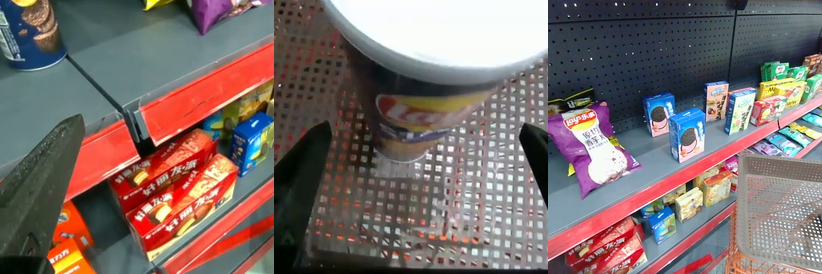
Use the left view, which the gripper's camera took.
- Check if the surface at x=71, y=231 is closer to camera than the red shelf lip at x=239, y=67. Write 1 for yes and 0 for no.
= 0
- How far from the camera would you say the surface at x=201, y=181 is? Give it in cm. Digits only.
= 54.1
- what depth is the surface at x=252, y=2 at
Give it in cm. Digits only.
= 37.4
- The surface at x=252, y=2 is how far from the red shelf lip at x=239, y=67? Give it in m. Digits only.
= 0.138
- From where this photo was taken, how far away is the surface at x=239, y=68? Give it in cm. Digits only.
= 30.1
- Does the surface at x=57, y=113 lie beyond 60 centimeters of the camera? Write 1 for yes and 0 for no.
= 0
